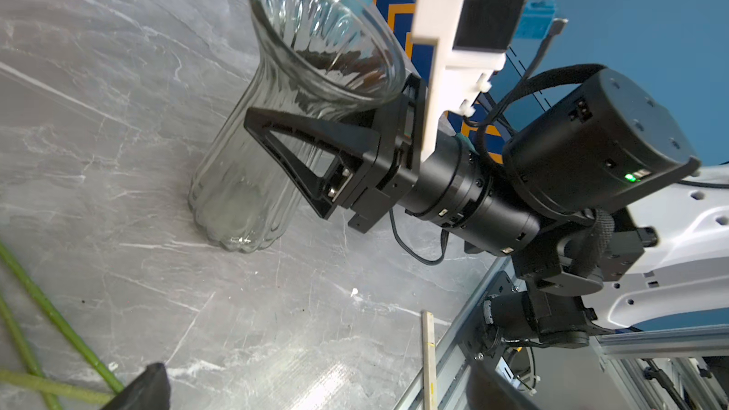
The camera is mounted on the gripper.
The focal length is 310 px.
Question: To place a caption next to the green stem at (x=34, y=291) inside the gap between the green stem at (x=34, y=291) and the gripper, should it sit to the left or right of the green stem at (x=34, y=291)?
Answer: right

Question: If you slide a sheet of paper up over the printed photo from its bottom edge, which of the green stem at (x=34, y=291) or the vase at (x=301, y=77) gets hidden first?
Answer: the green stem

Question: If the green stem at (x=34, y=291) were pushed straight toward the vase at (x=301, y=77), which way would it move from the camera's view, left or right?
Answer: right

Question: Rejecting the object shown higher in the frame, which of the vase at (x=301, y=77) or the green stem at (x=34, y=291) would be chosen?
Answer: the green stem

